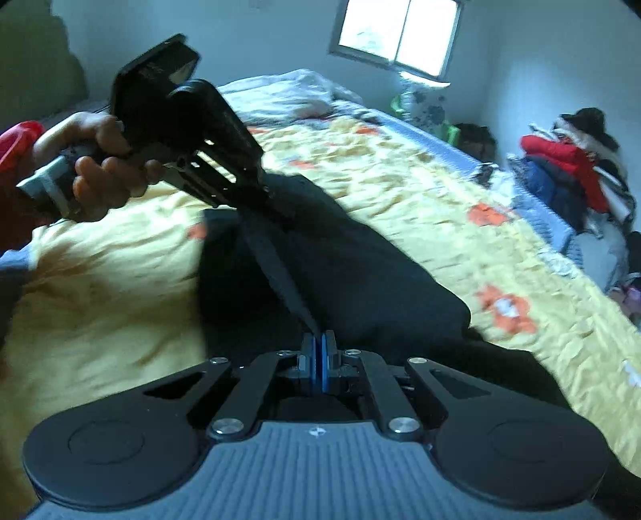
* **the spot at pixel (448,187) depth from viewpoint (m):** 0.62
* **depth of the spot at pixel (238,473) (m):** 0.04
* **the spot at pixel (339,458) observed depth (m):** 0.05
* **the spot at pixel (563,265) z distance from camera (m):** 0.46
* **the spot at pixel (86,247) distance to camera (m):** 0.25
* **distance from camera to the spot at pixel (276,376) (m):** 0.08
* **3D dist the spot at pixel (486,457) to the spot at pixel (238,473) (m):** 0.05
